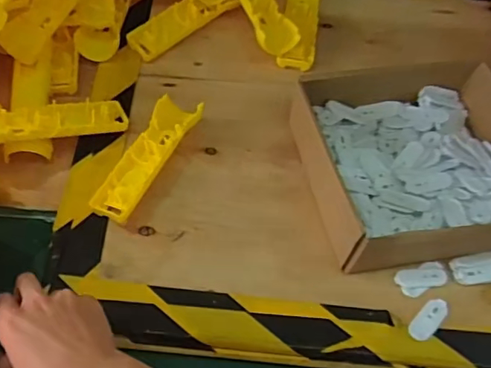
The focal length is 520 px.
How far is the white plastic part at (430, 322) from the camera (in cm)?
47.4
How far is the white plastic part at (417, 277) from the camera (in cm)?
49.6
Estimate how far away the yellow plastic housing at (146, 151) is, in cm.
53.5
